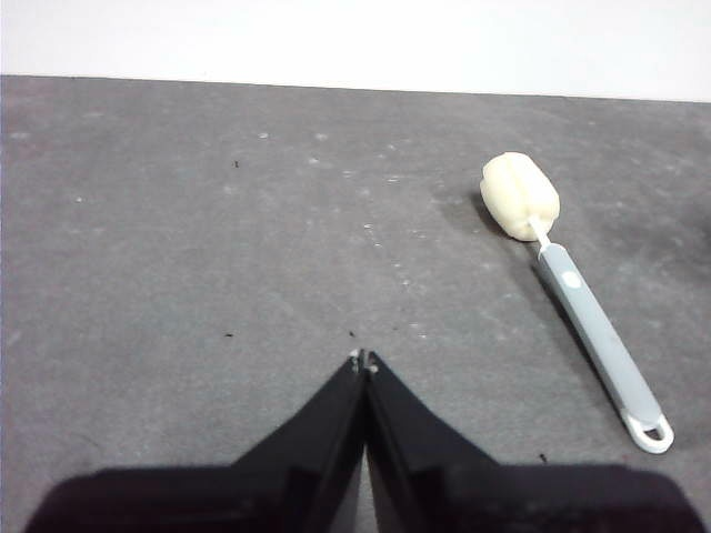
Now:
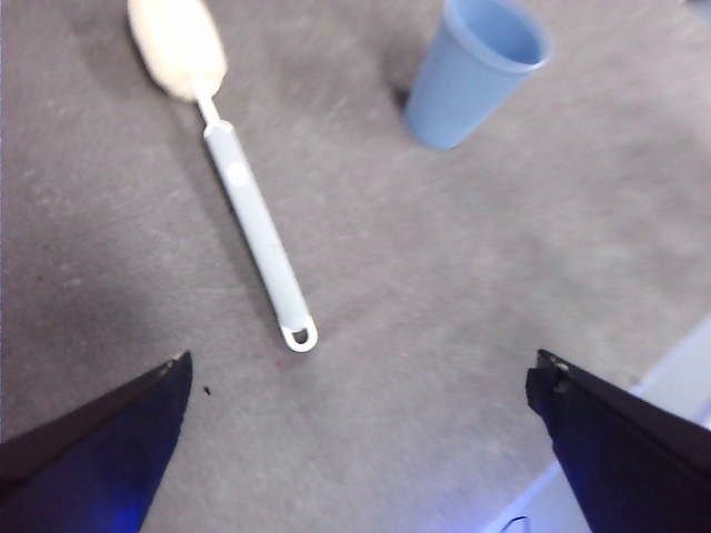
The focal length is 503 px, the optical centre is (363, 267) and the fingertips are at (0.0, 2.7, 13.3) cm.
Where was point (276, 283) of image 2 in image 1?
[617, 370]
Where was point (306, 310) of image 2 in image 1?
[656, 405]
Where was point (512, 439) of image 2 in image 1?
out of view
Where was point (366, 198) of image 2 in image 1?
[708, 332]
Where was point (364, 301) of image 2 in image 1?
out of view
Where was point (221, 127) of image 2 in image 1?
[555, 245]
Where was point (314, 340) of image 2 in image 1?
[670, 441]
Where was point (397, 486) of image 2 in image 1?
out of view
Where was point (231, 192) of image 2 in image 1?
[564, 292]
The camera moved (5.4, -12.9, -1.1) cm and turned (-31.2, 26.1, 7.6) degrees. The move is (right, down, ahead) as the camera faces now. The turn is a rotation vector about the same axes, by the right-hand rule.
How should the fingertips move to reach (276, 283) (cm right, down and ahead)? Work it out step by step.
In image 1: (617, 370)
Lens distortion: small
With the camera's turn undone = (617, 370) rotated by (31.2, -26.1, -7.6) degrees = (363, 69)
Parallax in y = 69 - 283 = -214 px
Pixels from centre = 69 - 267 = -198 px
Depth = (focal length · move down - pixels from centre · move ahead) / parallax = (503 · (-12.9) - (-198) · (-1.1)) / (-214) = (-6488.7 - 217.8) / (-214) = -6706.5 / (-214) = 31.3 cm
Right of the camera = (x - centre x) · depth / focal length = (276 - 363) · 31.3 / 503 = -5.4 cm
Down from the camera = (y - centre y) · depth / focal length = (283 - 267) · 31.3 / 503 = 1.0 cm
From the fingertips = (right, down, depth) - fingertips = (-5.4, 1.0, 31.3) - (0.0, 2.7, 13.3) = (-5.4, -1.7, 18.0) cm
If I closed now, would that point be between the fingertips? no
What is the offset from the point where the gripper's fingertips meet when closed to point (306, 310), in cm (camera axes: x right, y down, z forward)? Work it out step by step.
In image 1: (656, 405)
Lens distortion: small
With the camera's turn undone = (656, 405) rotated by (31.2, -26.1, -7.6) degrees = (394, 99)
Parallax in y = 99 - 310 = -211 px
Pixels from centre = 99 - 267 = -168 px
Depth = (focal length · move down - pixels from centre · move ahead) / parallax = (503 · (-12.9) - (-168) · (-1.1)) / (-211) = (-6488.7 - 184.8) / (-211) = -6673.5 / (-211) = 31.6 cm
Right of the camera = (x - centre x) · depth / focal length = (306 - 363) · 31.6 / 503 = -3.6 cm
Down from the camera = (y - centre y) · depth / focal length = (310 - 267) · 31.6 / 503 = 2.7 cm
From the fingertips = (right, down, depth) - fingertips = (-3.6, 2.7, 31.6) - (0.0, 2.7, 13.3) = (-3.6, 0.0, 18.3) cm
If I closed now, would that point be between the fingertips? no
